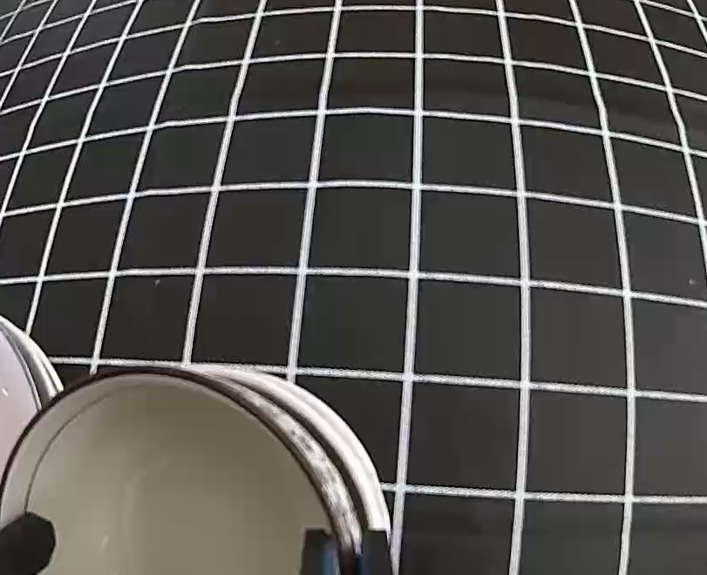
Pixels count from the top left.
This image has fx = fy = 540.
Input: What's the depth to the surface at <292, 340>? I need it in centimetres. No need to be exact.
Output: 24
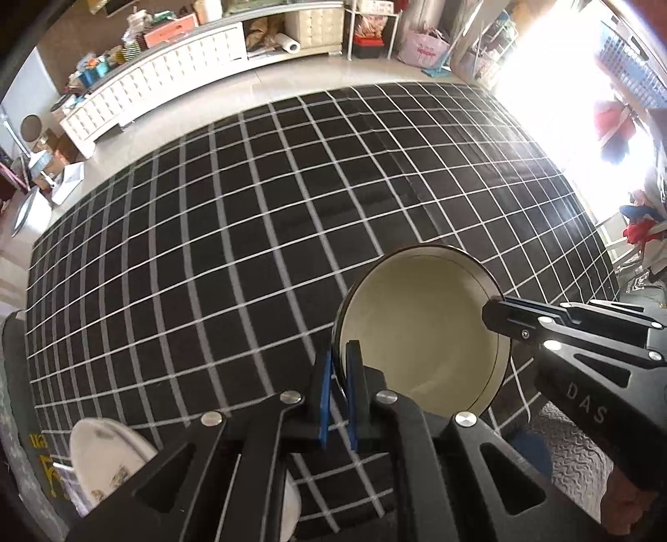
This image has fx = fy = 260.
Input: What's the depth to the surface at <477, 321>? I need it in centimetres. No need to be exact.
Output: 12
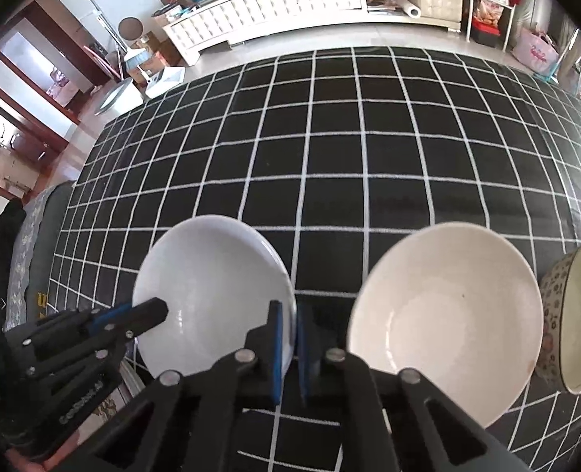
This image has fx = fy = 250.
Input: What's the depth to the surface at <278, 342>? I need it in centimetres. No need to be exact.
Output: 9
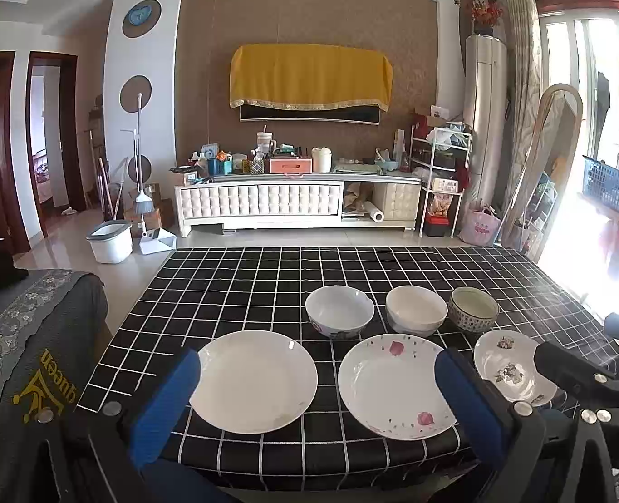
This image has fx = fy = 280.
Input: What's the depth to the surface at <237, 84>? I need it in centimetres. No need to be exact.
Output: 168
